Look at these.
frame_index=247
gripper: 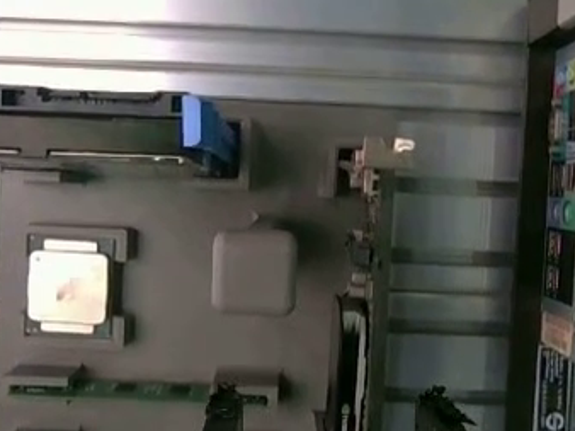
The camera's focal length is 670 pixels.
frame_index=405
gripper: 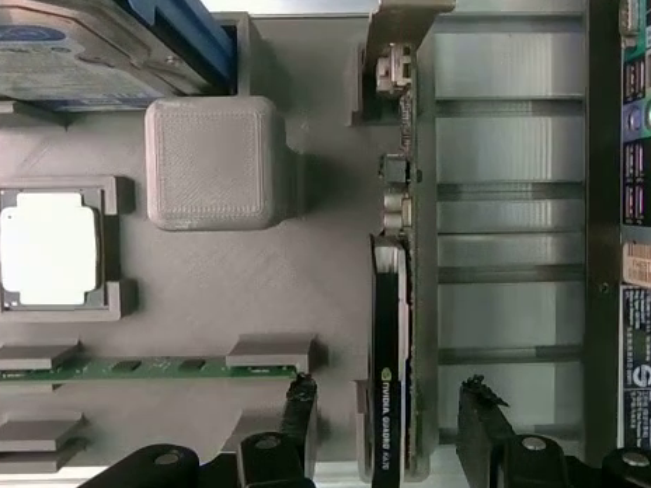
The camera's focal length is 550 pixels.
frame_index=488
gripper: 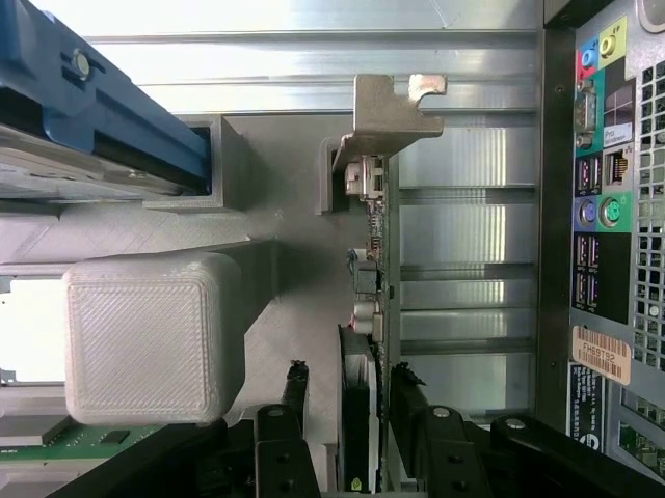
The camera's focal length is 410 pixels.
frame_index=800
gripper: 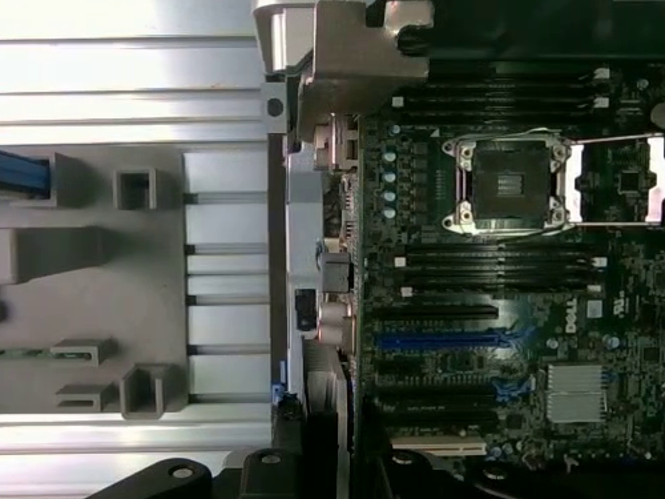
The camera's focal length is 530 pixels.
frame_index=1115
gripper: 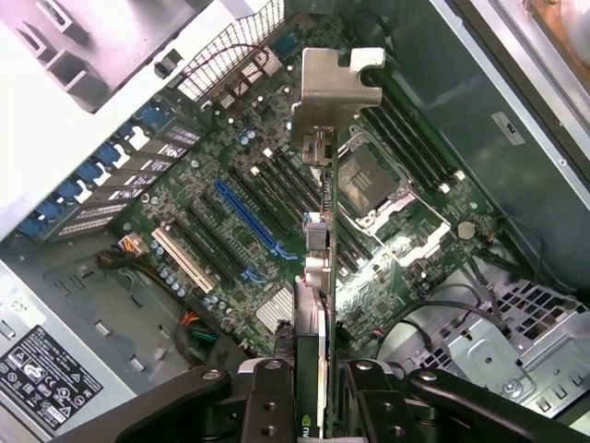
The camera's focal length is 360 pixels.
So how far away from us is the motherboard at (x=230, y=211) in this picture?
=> Approx. 0.385 meters
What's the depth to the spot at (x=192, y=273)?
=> Approx. 0.378 meters
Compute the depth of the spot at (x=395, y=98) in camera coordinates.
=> Approx. 0.370 meters
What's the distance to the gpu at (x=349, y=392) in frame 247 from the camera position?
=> Approx. 0.299 meters
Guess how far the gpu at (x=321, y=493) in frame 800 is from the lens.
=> Approx. 0.128 meters
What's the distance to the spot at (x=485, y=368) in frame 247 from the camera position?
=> Approx. 0.378 meters
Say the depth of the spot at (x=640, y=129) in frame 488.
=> Approx. 0.153 meters
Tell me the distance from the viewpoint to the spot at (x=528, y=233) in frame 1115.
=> Approx. 0.367 meters
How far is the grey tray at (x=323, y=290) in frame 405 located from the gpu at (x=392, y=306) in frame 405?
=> Approx. 0.081 meters
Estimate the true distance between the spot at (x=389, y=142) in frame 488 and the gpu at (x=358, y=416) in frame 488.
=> Approx. 0.089 meters
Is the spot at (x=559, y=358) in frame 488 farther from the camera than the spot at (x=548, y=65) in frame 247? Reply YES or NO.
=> NO
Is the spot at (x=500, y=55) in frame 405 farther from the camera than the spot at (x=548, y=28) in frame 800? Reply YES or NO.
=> NO
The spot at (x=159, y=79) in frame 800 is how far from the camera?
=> Approx. 0.395 meters
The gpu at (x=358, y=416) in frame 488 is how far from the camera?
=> Approx. 0.135 meters
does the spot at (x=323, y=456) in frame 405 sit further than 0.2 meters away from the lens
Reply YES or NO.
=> YES
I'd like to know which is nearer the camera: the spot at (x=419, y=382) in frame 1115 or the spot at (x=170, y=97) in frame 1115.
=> The spot at (x=419, y=382) in frame 1115
